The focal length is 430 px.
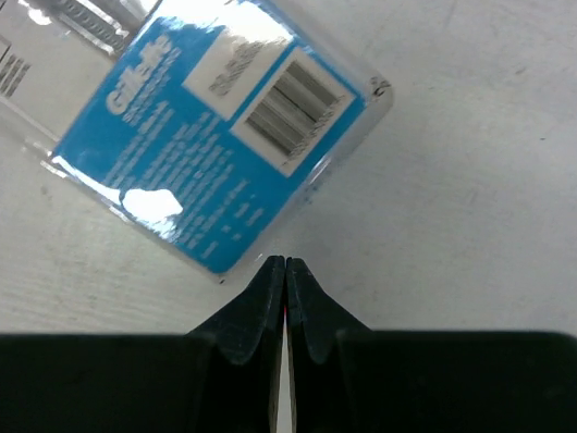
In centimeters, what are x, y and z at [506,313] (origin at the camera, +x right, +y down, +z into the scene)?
(9.8, 4.4, 19.2)

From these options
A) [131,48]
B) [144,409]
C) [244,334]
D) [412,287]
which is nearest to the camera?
[144,409]

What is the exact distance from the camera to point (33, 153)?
6.12 inches

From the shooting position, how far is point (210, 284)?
177mm

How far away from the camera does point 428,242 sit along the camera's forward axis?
0.586 ft

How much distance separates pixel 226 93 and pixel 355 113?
1.64 inches

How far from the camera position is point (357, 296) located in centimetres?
18.4

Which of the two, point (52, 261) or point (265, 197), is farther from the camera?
point (52, 261)

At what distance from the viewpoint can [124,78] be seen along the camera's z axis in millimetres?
130

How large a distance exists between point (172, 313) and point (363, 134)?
10.7 centimetres

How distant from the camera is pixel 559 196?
0.177 metres

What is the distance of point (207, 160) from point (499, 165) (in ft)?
0.378

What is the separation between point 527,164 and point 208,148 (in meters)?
0.127

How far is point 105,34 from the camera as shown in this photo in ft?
0.476

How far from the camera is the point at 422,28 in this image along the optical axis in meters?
0.153

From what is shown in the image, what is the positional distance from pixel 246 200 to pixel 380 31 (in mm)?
78

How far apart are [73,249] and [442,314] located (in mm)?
157

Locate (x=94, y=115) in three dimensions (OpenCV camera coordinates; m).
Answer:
(-0.061, -0.031, 0.132)

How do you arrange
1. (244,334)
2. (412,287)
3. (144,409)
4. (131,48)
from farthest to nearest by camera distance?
1. (412,287)
2. (131,48)
3. (244,334)
4. (144,409)

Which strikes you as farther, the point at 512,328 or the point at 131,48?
the point at 512,328

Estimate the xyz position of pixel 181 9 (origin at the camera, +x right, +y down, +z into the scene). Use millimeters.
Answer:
(-32, -62, 125)

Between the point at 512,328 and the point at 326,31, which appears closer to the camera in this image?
the point at 326,31

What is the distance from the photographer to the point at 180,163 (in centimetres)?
13.9
